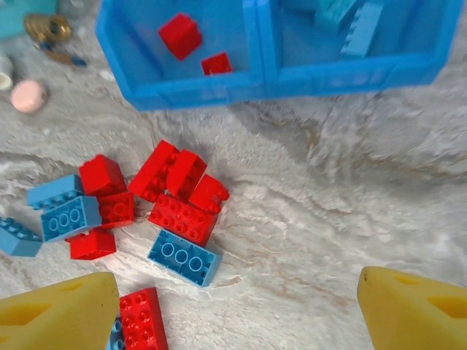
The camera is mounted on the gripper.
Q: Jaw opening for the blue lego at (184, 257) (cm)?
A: roughly 3.1 centimetres
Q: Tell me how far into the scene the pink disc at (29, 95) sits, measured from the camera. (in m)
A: 0.395 metres from the camera.
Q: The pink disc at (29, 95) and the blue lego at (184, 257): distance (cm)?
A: Roughly 32.8 centimetres.
